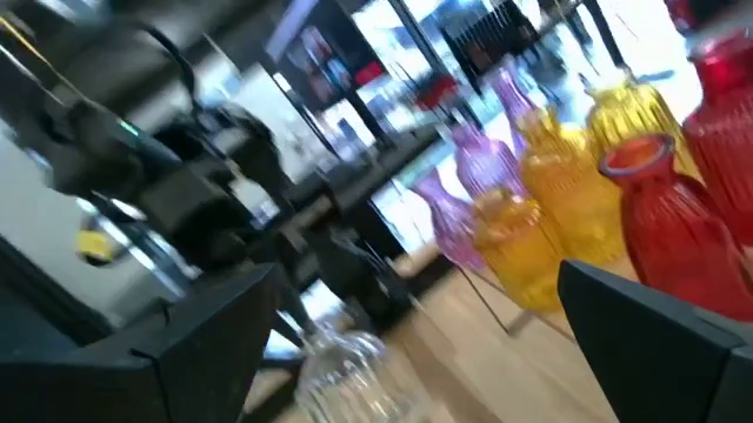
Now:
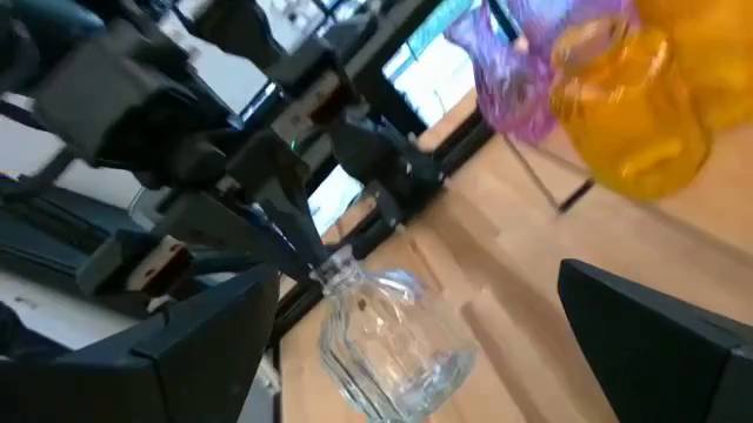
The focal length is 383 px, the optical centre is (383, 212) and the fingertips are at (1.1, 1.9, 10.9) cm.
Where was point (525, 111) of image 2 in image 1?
[467, 245]
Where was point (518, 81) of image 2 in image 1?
[463, 224]
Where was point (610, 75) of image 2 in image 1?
[505, 225]
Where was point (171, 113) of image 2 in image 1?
[218, 213]
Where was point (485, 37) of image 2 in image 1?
[439, 192]
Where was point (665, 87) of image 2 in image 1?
[544, 236]
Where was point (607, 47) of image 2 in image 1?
[502, 208]
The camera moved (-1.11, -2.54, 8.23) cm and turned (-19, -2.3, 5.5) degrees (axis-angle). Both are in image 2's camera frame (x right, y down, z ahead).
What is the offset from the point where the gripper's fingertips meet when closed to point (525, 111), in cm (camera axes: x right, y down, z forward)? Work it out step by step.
Match in image 1: (467, 245)
Lens distortion: small
Corrected for the turn = (467, 245) rotated by (19, 2.3, -5.5) degrees = (483, 106)
Shift in x = 483 - 525 = -42 px
Pixels from centre = 483 - 383 = 100 px
Depth = (focal length * move right - pixels from centre * move ahead) / shift = (383 * (-1.11) - 100 * 8.23) / (-42) = (-425.13 - 823) / (-42) = -1248.13 / (-42) = 29.7 cm
Right of the camera ≈ 11.1 cm
Down from the camera ≈ -8.0 cm
Offset = (right, down, depth) - fingertips = (11.1, -8.0, 29.7) - (1.1, 1.9, 10.9) = (10.0, -9.9, 18.8) cm
Would closing now pinch that exact spot? no
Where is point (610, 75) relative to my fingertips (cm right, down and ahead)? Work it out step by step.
Match in image 1: (505, 225)
Lens distortion: small
Corrected for the turn = (505, 225) rotated by (19, 2.3, -5.5) degrees = (523, 80)
Shift in x = 523 - 610 = -87 px
Pixels from centre = 523 - 383 = 140 px
Depth = (focal length * move right - pixels from centre * move ahead) / shift = (383 * (-1.11) - 140 * 8.23) / (-87) = (-425.13 - 1152.2) / (-87) = -1577.33 / (-87) = 18.1 cm
Right of the camera = (x - centre x) * depth / focal length = (610 - 383) * 18.1 / 383 = 10.7 cm
Down from the camera = (y - centre y) * depth / focal length = (75 - 212) * 18.1 / 383 = -6.5 cm
Offset = (right, down, depth) - fingertips = (10.7, -6.5, 18.1) - (1.1, 1.9, 10.9) = (9.6, -8.4, 7.2) cm
Would closing now pinch that exact spot? no
